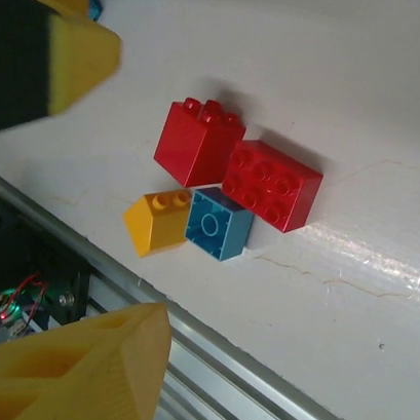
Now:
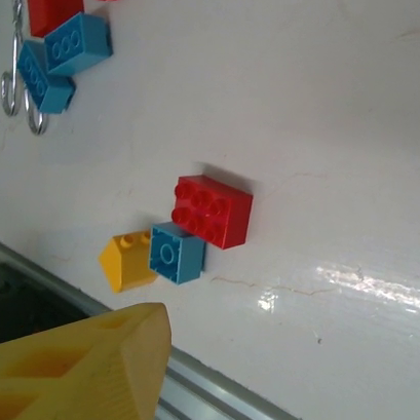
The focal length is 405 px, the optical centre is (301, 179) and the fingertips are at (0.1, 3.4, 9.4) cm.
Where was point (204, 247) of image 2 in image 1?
[251, 221]
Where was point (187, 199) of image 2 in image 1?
[246, 169]
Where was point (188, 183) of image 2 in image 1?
[249, 150]
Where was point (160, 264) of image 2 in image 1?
[199, 234]
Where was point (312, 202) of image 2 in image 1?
[400, 196]
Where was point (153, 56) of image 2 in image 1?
out of view
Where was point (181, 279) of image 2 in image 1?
[224, 256]
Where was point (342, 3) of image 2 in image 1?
out of view
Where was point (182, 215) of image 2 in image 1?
[237, 185]
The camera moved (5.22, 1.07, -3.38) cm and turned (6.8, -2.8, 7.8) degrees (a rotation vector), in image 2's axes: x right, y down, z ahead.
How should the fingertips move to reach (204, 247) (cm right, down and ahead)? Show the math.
Match in image 1: (251, 221)
Lens distortion: small
Corrected for the turn = (251, 221) rotated by (-6.8, 2.8, -7.8) degrees = (280, 275)
Shift in x = 280 - 204 = 76 px
Pixels from centre = 280 - 301 = -21 px
Depth = (focal length · move right - pixels from centre · move ahead) / shift = (405 · 5.22 - (-21) · (-3.38)) / 76 = (2114.1 - 70.98) / 76 = 2043.12 / 76 = 26.9 cm
Right of the camera = (x - centre x) · depth / focal length = (204 - 301) · 26.9 / 405 = -6.4 cm
Down from the camera = (y - centre y) · depth / focal length = (247 - 179) · 26.9 / 405 = 4.5 cm
From the fingertips = (right, down, depth) - fingertips = (-6.4, 4.5, 26.9) - (0.1, 3.4, 9.4) = (-6.5, 1.1, 17.5) cm
Between the fingers? no
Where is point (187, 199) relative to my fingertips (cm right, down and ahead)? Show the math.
Match in image 1: (246, 169)
Lens distortion: small
Corrected for the turn = (246, 169) rotated by (-6.8, 2.8, -7.8) degrees = (268, 223)
Shift in x = 268 - 187 = 81 px
Pixels from centre = 268 - 301 = -33 px
Depth = (focal length · move right - pixels from centre · move ahead) / shift = (405 · 5.22 - (-33) · (-3.38)) / 81 = (2114.1 - 111.54) / 81 = 2002.56 / 81 = 24.7 cm
Right of the camera = (x - centre x) · depth / focal length = (187 - 301) · 24.7 / 405 = -7.0 cm
Down from the camera = (y - centre y) · depth / focal length = (199 - 179) · 24.7 / 405 = 1.2 cm
From the fingertips = (right, down, depth) - fingertips = (-7.0, 1.2, 24.7) - (0.1, 3.4, 9.4) = (-7.1, -2.2, 15.3) cm
Between the fingers? no
